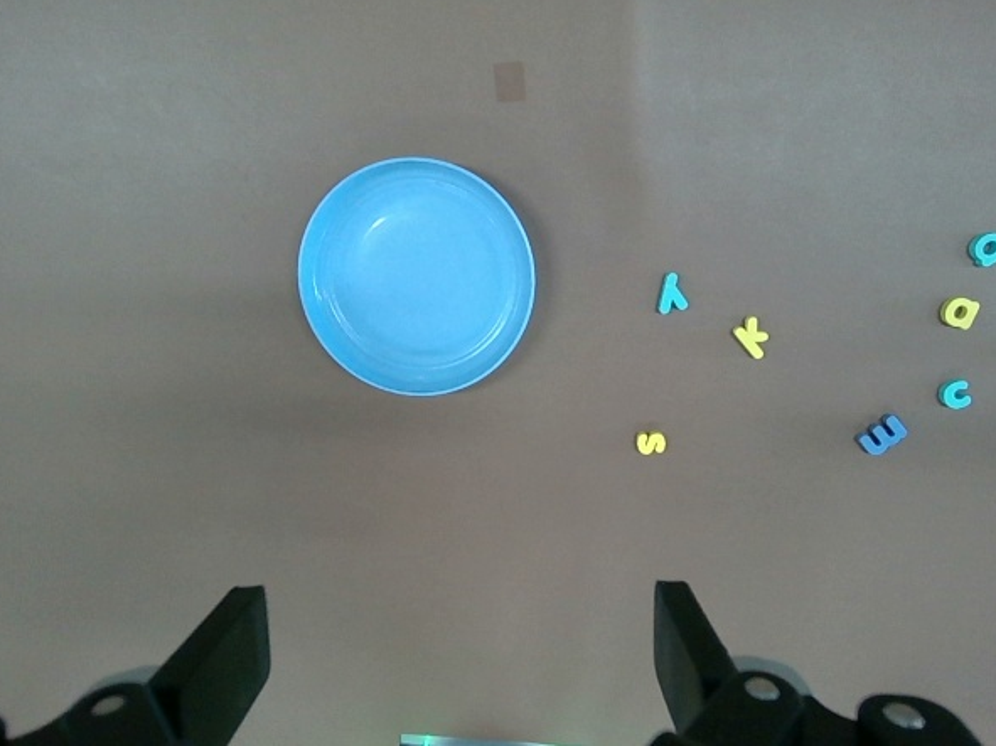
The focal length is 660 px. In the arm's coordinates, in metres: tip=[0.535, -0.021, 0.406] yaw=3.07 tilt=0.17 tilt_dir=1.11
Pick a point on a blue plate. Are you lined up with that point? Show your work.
Blue plate: pixel (417, 261)
Where the gripper would land: (523, 309)
Gap right in the picture: about -0.090 m
Gap up in the picture: about 0.039 m
Picture right, in the arm's axes = (cos(yaw), sin(yaw)) = (cos(3.07), sin(3.07)) = (-0.997, 0.072)
Picture up, in the arm's axes = (-sin(yaw), cos(yaw)) = (-0.072, -0.997)
Move = gap right * picture right + gap up * picture up = -0.090 * (-0.997, 0.072) + 0.039 * (-0.072, -0.997) = (0.087, -0.045) m
Goal = tip + move = (0.535, -0.021) + (0.087, -0.045) = (0.622, -0.066) m
Length of the move = sqrt(0.087^2 + (-0.045)^2) = 0.098 m
Lined up (within 0.02 m)? 0.098 >= 0.02, so no
